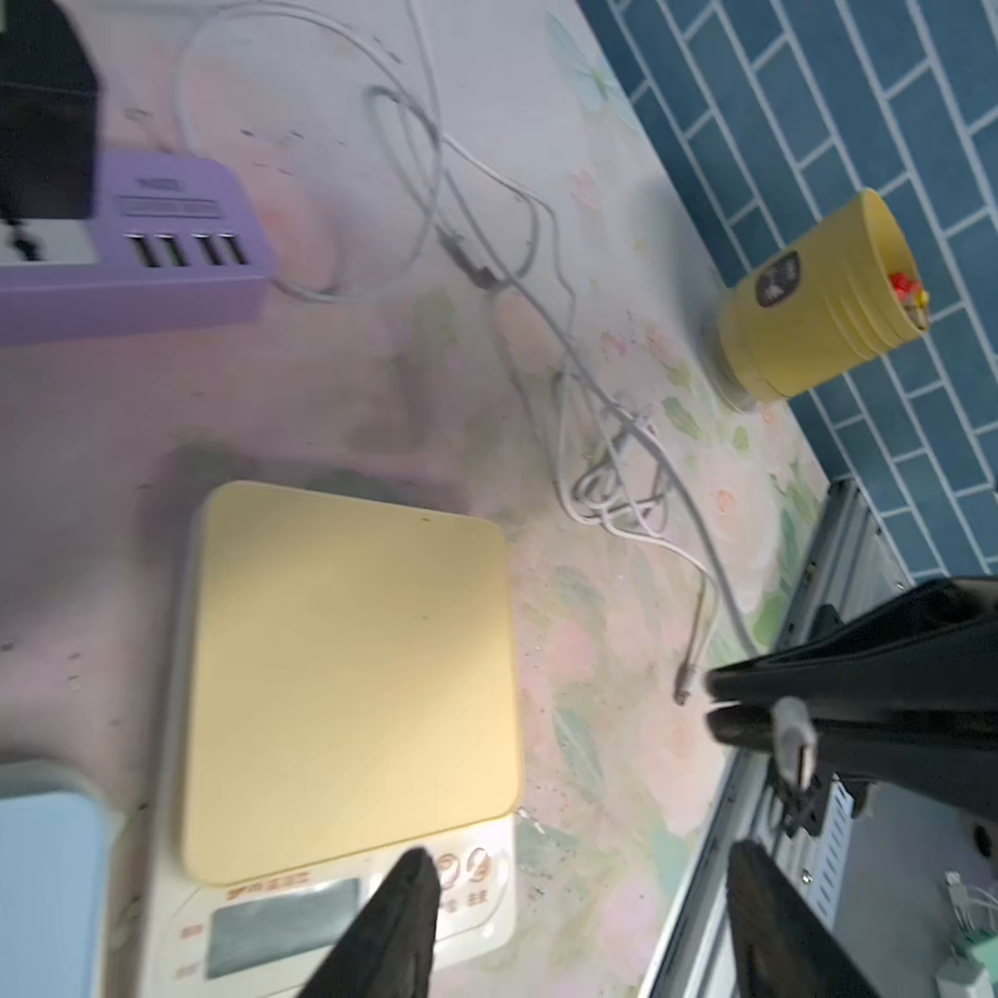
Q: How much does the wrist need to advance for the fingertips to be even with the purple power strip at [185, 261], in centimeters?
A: 16.6 cm
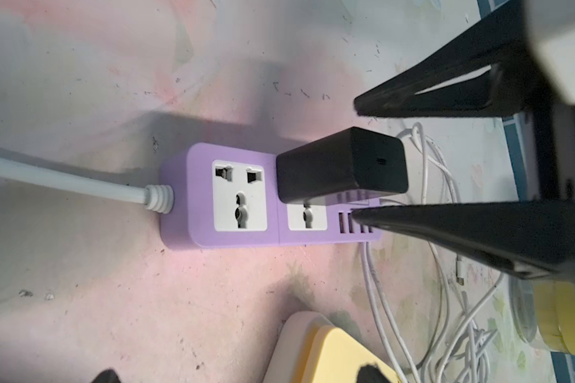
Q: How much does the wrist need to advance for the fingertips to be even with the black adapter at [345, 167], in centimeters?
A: 7.6 cm
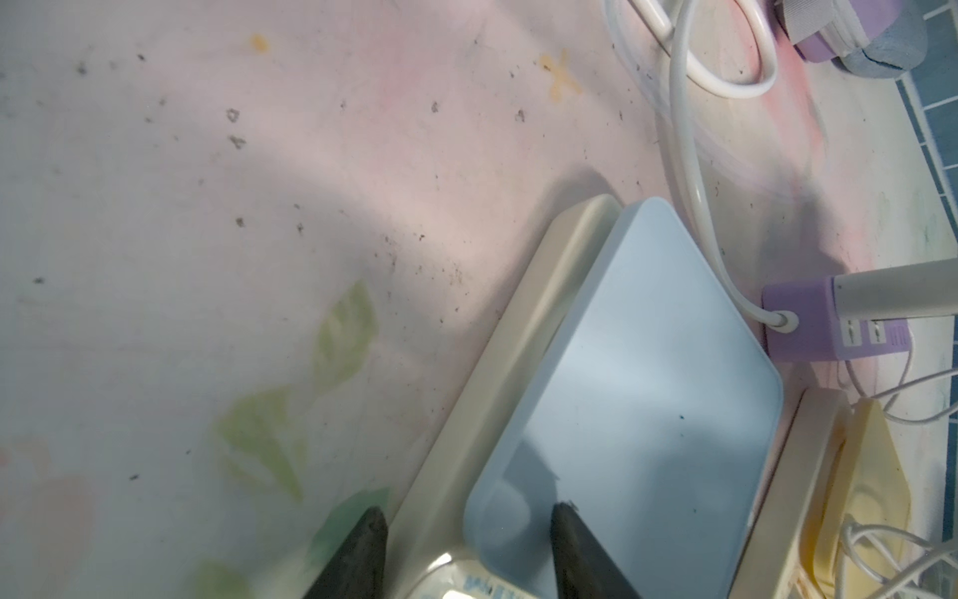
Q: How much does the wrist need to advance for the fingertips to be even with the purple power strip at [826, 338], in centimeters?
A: 10.9 cm
